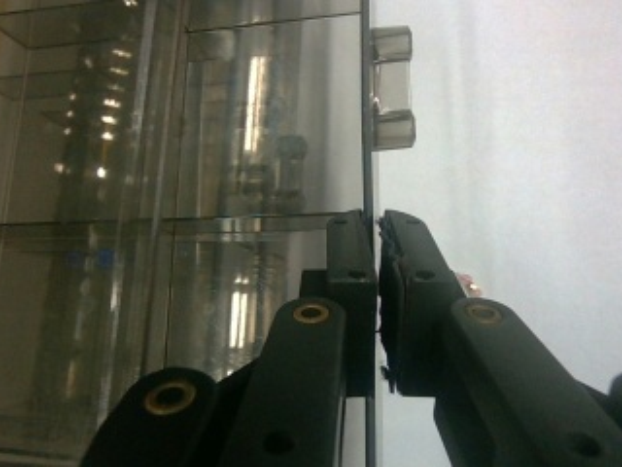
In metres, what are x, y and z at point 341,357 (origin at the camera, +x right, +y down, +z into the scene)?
(0.005, 0.019, 0.064)

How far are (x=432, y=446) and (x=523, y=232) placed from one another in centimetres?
10.0

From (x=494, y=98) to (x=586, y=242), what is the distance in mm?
76

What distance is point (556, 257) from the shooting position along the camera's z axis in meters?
0.175

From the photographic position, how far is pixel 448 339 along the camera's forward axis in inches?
2.82

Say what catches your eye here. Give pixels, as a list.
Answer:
- clear handle (391, 88)

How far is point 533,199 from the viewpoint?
18.1 centimetres

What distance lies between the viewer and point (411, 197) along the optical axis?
19.4 cm

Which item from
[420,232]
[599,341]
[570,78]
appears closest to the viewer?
[420,232]

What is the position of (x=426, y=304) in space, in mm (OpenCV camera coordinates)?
(22, 13, 78)

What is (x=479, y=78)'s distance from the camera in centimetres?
19.6

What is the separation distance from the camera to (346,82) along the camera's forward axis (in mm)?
212

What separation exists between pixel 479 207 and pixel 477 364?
0.454 ft

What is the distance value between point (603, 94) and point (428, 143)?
0.080 metres

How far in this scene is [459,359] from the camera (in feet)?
0.218

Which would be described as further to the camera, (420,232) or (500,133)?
(500,133)

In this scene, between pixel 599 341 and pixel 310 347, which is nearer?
pixel 310 347

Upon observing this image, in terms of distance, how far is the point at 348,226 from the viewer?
0.106m
